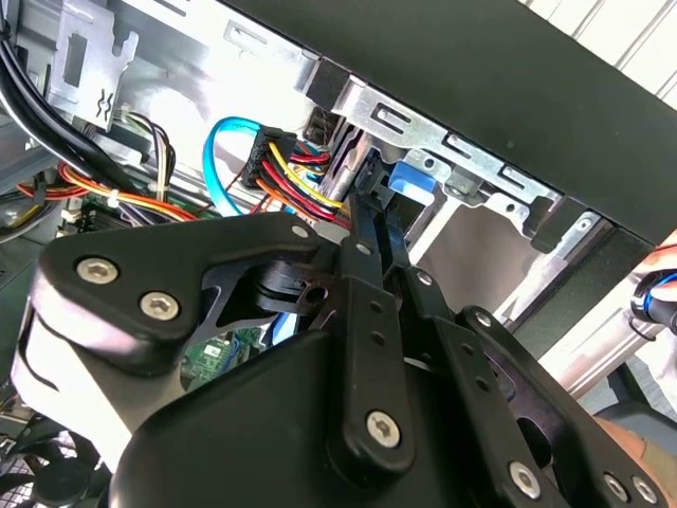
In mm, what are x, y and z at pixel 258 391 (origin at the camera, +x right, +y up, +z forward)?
(-13, -23, 69)

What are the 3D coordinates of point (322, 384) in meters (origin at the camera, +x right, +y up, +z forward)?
(-0.003, -0.024, 0.076)

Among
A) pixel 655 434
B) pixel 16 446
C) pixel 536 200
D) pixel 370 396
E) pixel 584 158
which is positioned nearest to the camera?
pixel 370 396

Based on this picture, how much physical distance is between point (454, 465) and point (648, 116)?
4.52 inches

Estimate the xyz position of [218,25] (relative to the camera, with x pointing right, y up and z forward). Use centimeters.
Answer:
(-3.2, 6.1, 11.2)

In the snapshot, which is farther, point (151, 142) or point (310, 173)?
point (151, 142)

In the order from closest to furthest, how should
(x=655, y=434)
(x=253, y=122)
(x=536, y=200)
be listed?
(x=536, y=200)
(x=253, y=122)
(x=655, y=434)

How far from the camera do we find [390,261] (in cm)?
13.4

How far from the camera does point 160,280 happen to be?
0.075m

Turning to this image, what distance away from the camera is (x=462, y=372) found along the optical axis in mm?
86

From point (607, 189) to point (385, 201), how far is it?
0.073 metres

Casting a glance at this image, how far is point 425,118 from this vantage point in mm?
125

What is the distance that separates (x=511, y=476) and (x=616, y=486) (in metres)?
0.029

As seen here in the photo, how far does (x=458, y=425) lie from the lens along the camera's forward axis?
3.04 inches

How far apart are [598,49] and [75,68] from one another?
317mm

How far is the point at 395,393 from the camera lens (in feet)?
0.237

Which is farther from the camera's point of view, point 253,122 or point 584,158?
point 253,122

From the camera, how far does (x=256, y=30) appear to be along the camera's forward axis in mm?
112

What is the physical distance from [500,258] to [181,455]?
0.598 ft

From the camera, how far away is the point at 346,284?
98mm

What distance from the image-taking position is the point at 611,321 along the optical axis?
38.8cm

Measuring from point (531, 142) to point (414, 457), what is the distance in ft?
0.328
